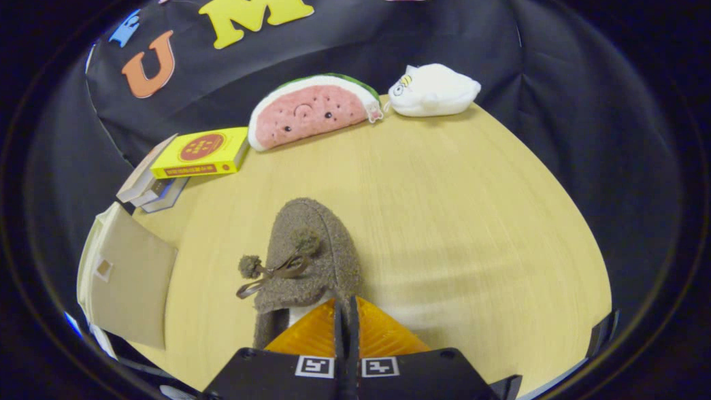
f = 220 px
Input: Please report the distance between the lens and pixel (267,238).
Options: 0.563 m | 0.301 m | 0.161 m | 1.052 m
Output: 0.301 m
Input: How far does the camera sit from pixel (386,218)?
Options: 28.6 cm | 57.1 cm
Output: 28.6 cm
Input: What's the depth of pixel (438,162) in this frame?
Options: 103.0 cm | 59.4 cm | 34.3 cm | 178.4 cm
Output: 34.3 cm
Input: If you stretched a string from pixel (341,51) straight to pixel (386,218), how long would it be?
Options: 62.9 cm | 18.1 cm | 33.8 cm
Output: 62.9 cm
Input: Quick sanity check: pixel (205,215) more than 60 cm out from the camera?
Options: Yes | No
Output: No
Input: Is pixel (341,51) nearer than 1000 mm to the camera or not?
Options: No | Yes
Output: Yes
